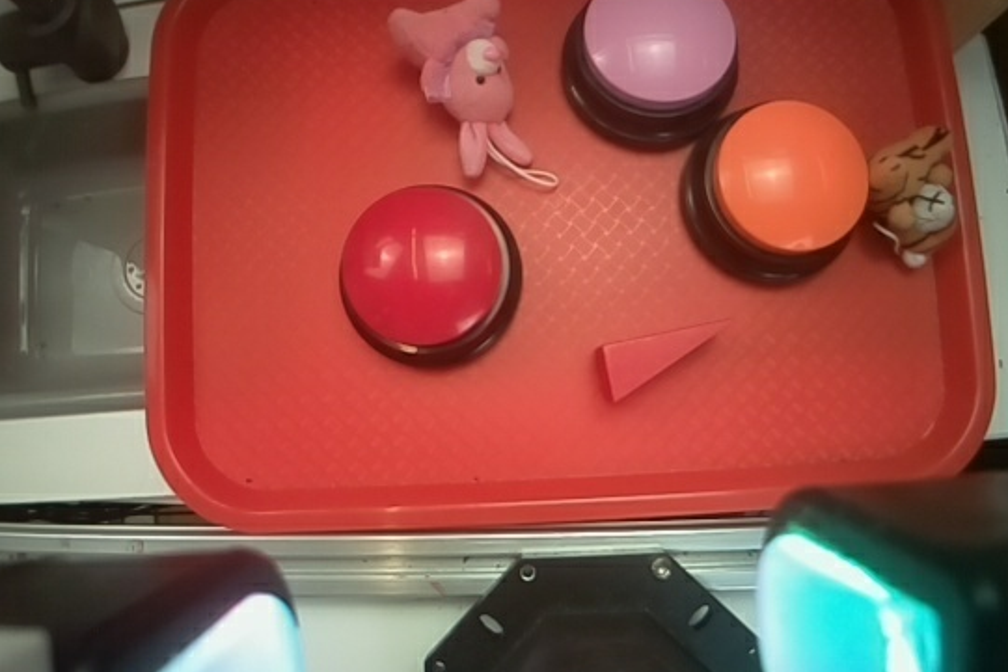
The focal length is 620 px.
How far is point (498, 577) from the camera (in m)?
0.29
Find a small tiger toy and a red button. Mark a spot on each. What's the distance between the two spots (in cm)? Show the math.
Small tiger toy: at (913, 190), depth ≈ 27.6 cm
Red button: at (429, 272), depth ≈ 27.1 cm
Gap across the image ≈ 22.6 cm
Depth gap = 27.6 − 27.1 = 0.5 cm
Total distance = √(gap across the image² + depth gap²) = √(22.6² + 0.5²) = 22.6 cm
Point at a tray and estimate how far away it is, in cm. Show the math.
Location: (215, 471)
Opposite edges: (148, 243), (971, 199)
Size in the image = √((971 − 148)² + (243 − 199)²) = 824 px
Actual size ≈ 40.7 cm
Distance from the camera = focal length × actual size / size in the image = 620 × 40.7 / 824 = 30.6 cm
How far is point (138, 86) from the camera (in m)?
0.31
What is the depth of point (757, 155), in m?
0.28
